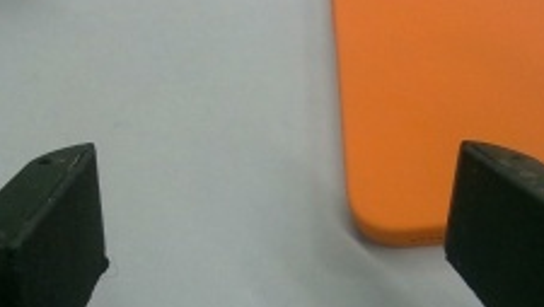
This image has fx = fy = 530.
- Compared with pixel (431, 88), is pixel (240, 6) closer to the camera? Return a boolean.
- False
- How far is it from pixel (375, 59) over to pixel (276, 37)? Reply in plain English.
- Straight line: 50mm.
- Say how far pixel (301, 112) is from pixel (242, 172). Reply in plain English.
- 30mm
- Pixel (276, 37) — depth? Reply in plain English.
- Approximately 211mm.
- How far is pixel (3, 271) from me, looking through this camera? Reply in plain English.
- About 66mm from the camera.
- How distant is pixel (431, 88) from pixel (3, 271)? Reply in plain English.
- Roughly 133mm.
